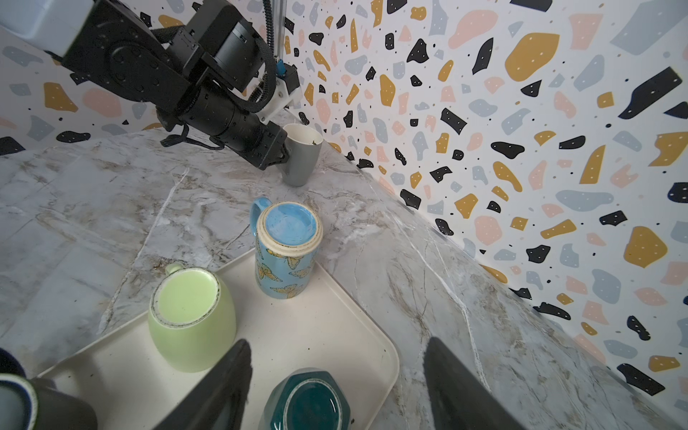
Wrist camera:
**Question:** At a constant speed, which of the dark teal mug located at column 309, row 402 or the blue butterfly mug located at column 287, row 256 would the camera reach sooner if heading straight for it?
**Answer:** The dark teal mug

**Question:** True or false: from the camera, it is false that the dark teal mug located at column 309, row 402 is left of the pale green mug located at column 192, row 320?
**Answer:** True

**Question:** If this photo were printed on thin paper and viewed through the back against a light, would the pale green mug located at column 192, row 320 appear to the right or left of the dark teal mug located at column 309, row 402?
**Answer:** Right

